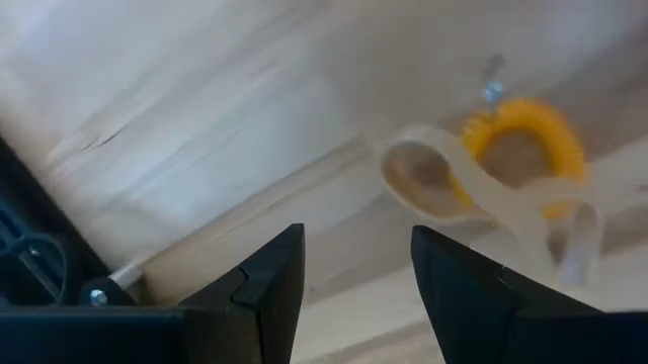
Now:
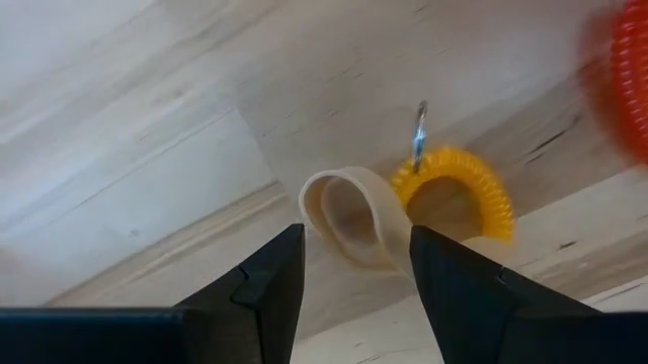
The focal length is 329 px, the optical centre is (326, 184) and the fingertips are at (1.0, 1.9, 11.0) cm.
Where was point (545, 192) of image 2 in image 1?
[618, 136]
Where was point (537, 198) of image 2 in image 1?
[611, 141]
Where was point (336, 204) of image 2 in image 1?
[413, 155]
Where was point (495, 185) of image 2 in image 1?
[566, 134]
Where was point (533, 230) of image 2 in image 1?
[606, 173]
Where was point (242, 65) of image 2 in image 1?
[324, 37]
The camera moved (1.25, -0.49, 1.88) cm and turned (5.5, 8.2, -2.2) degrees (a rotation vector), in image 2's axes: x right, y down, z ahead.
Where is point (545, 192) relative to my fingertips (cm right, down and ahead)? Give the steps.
In image 1: (618, 136)
Lens distortion: small
With the camera's turn undone = (618, 136) rotated by (-5.5, -8.2, 2.2) degrees = (542, 180)
Disparity in y = 180 - 192 = -12 px
Pixels from centre = 180 - 184 = -4 px
Depth = (focal length × move down - pixels from centre × move ahead) / disparity = (329 × (-0.49) - (-4) × 1.88) / (-12) = (-161.21 - (-7.52)) / (-12) = -153.69 / (-12) = 12.8 cm
Right of the camera = (x - centre x) × depth / focal length = (545 - 326) × 12.8 / 329 = 8.5 cm
Down from the camera = (y - centre y) × depth / focal length = (192 - 184) × 12.8 / 329 = 0.3 cm
From the fingertips = (right, down, depth) - fingertips = (8.5, 0.3, 12.8) - (1.0, 1.9, 11.0) = (7.5, -1.6, 1.8) cm
If I closed now, would that point be between the fingertips? no
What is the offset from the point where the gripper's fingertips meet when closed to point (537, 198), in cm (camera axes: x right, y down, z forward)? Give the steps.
In image 1: (611, 141)
Lens distortion: small
With the camera's turn undone = (611, 141) rotated by (-5.5, -8.2, 2.2) degrees = (537, 185)
Disparity in y = 185 - 198 = -13 px
Pixels from centre = 185 - 184 = 1 px
Depth = (focal length × move down - pixels from centre × move ahead) / disparity = (329 × (-0.49) - 1 × 1.88) / (-13) = (-161.21 - 1.88) / (-13) = -163.09 / (-13) = 12.5 cm
Right of the camera = (x - centre x) × depth / focal length = (537 - 326) × 12.5 / 329 = 8.0 cm
Down from the camera = (y - centre y) × depth / focal length = (198 - 184) × 12.5 / 329 = 0.5 cm
From the fingertips = (right, down, depth) - fingertips = (8.0, 0.5, 12.5) - (1.0, 1.9, 11.0) = (7.0, -1.4, 1.5) cm
If I closed now, would that point be between the fingertips? no
